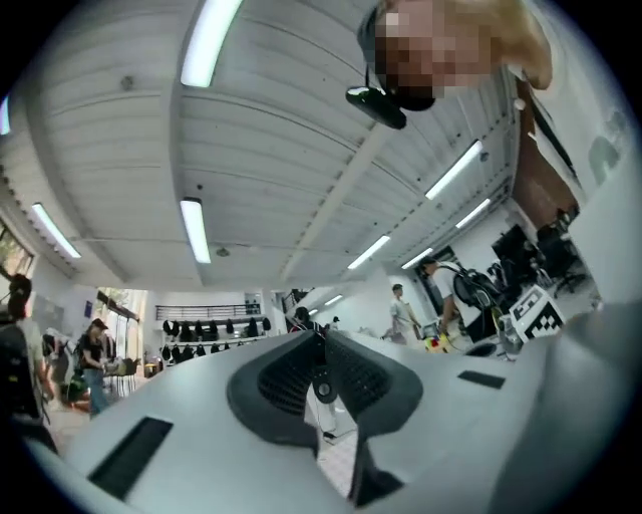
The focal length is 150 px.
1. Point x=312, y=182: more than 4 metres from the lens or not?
No.
